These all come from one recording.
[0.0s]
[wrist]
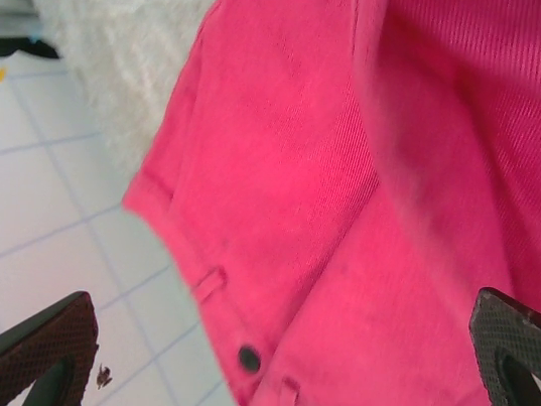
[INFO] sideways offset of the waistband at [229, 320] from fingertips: 4.2 centimetres left.
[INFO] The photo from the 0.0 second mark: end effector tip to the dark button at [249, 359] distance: 24.0 centimetres.
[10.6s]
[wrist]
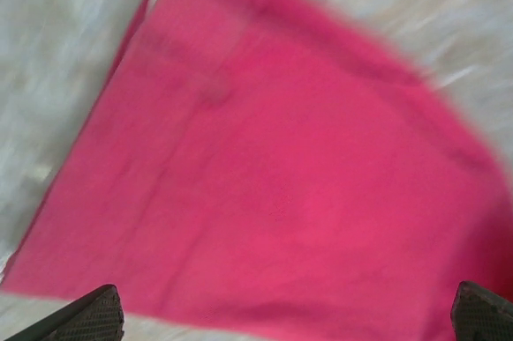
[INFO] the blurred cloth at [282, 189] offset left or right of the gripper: 0.2 centimetres left.
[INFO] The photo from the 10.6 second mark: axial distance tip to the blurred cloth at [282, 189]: 13.9 centimetres.
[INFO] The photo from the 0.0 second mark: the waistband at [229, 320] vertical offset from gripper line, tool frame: 17.6 centimetres down.
